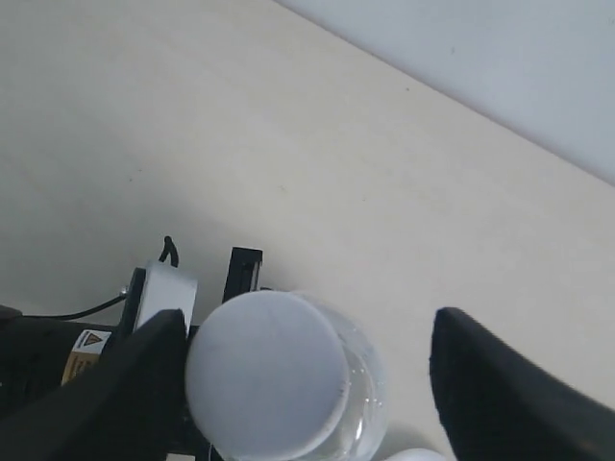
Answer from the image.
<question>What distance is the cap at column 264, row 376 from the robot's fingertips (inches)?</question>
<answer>Approximately 0.7 in.</answer>
